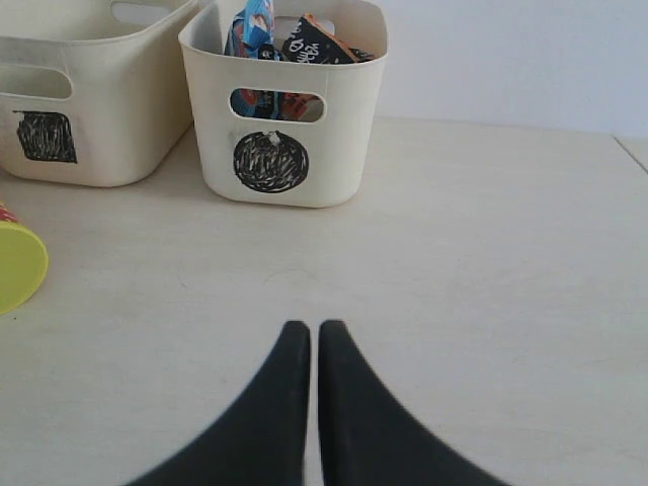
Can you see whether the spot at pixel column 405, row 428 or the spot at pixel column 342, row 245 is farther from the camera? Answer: The spot at pixel column 342, row 245.
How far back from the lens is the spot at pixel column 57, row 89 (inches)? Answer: Approximately 17.9 inches.
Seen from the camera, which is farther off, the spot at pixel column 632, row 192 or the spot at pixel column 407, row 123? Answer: The spot at pixel column 407, row 123.
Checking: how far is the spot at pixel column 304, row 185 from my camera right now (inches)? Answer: Approximately 17.9 inches.
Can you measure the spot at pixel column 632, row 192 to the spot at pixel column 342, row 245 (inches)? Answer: Approximately 13.1 inches.
